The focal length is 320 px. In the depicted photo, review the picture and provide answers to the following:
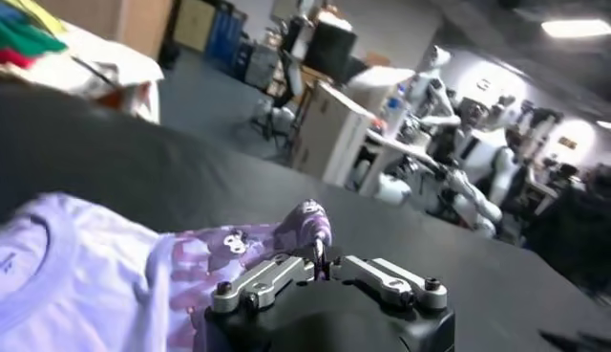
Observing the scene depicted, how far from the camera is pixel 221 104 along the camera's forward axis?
4.05 metres

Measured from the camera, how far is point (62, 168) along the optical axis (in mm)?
359

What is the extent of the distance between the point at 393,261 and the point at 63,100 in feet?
1.94

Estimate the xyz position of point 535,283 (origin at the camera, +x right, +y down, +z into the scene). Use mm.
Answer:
(476, 221, 645)

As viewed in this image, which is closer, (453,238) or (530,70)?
(453,238)

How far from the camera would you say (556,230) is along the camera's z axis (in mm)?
2332

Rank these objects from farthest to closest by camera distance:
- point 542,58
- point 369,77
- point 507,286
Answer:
point 542,58, point 369,77, point 507,286

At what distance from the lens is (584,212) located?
2.18 meters

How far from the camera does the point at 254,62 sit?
5.80 metres

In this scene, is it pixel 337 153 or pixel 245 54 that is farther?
pixel 245 54

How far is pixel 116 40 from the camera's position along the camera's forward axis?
1.82 meters

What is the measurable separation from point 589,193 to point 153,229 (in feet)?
9.24

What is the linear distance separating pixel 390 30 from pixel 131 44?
521.1 centimetres

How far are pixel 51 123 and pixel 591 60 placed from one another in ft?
21.24

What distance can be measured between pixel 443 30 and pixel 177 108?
17.198 ft

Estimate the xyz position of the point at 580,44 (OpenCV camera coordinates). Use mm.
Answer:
(4198, -2018, 4747)

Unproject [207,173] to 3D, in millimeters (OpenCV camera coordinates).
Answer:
(-154, -5, 491)

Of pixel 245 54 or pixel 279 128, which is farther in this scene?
pixel 245 54

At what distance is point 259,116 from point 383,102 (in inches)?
73.54

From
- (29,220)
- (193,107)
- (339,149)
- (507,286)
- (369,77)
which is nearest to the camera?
(29,220)

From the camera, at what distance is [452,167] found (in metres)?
1.79

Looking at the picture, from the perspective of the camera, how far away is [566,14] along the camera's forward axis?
479.1 cm

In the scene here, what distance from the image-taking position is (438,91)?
9.076ft
